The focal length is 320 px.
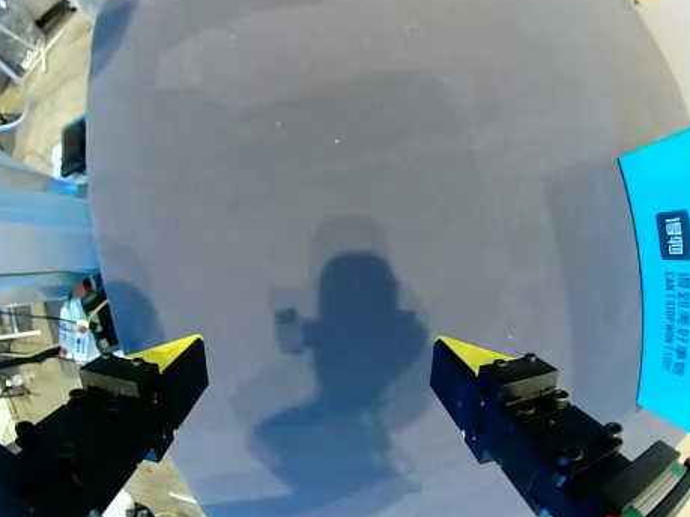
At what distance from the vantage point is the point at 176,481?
1125 millimetres

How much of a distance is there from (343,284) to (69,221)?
2.105 feet

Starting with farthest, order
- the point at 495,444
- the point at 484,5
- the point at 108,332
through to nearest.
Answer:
the point at 108,332 → the point at 484,5 → the point at 495,444

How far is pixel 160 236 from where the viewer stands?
0.290 meters

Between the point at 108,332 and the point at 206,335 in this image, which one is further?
the point at 108,332

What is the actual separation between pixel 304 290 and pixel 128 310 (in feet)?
0.682

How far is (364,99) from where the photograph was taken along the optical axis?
27.8cm

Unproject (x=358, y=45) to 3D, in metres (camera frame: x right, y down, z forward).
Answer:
(0.018, -0.219, 0.275)

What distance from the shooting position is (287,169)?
28.4cm

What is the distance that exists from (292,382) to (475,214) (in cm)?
23.9

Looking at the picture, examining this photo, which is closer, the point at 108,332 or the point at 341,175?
the point at 341,175

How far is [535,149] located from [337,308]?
262 millimetres

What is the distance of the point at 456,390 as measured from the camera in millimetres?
100

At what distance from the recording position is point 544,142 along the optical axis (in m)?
0.275

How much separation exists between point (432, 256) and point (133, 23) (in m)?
0.499

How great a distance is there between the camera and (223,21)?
0.906ft

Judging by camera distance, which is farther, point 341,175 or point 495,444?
point 341,175

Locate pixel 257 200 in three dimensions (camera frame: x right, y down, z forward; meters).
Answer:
(-0.082, -0.054, 0.286)

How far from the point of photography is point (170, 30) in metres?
0.278

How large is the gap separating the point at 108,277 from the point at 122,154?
0.147 meters

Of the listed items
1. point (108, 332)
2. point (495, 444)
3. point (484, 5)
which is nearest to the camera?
point (495, 444)

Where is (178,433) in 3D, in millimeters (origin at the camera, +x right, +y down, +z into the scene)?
(-193, 218, 301)

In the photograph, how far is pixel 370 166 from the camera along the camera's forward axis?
282 millimetres
